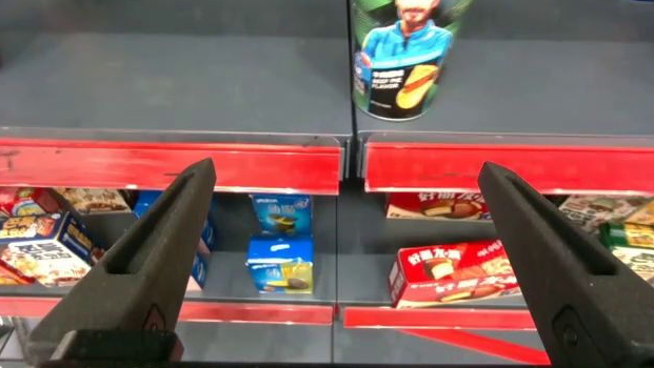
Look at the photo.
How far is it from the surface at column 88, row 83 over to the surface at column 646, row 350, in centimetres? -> 38.7cm.
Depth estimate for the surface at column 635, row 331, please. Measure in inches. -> 2.6in.
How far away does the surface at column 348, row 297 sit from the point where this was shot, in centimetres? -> 57.2cm.
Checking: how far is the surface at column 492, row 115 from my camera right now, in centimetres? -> 27.0cm.
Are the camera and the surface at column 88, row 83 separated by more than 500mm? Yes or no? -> No.
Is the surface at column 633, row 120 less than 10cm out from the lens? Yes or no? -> No.
